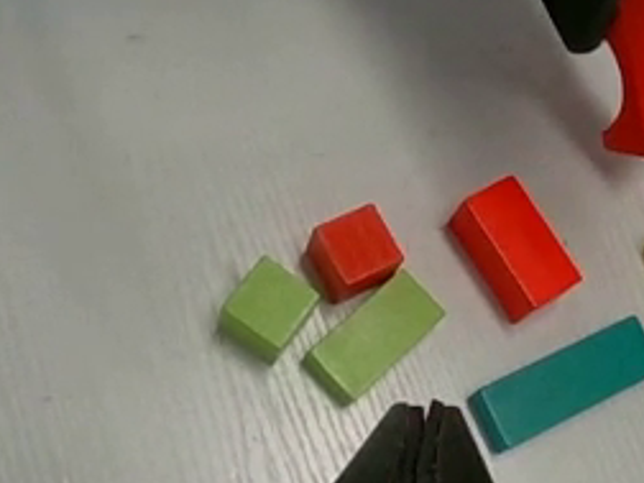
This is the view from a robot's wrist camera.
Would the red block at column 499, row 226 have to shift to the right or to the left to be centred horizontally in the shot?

Left.

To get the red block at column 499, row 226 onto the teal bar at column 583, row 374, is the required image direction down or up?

Down.

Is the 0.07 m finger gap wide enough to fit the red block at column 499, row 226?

Yes.

